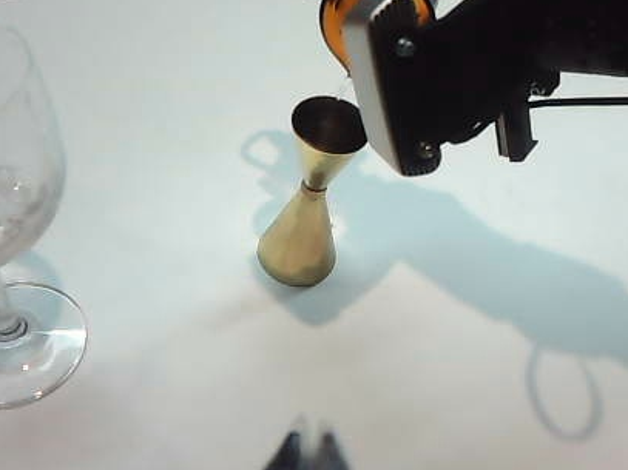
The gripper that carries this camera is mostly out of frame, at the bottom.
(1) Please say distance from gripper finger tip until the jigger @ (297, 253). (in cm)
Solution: 34.5
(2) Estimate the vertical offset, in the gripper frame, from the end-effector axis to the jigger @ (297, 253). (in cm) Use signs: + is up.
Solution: -17.4
